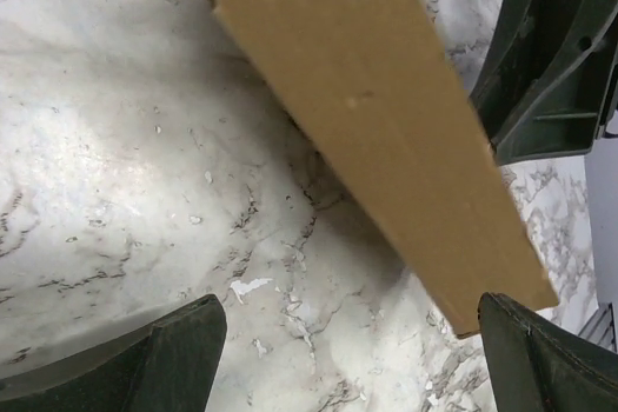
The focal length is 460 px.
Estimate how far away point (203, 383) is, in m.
0.129
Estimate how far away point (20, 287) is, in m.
0.123
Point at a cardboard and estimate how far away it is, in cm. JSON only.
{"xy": [337, 33], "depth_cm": 12.8}
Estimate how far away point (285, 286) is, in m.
0.198
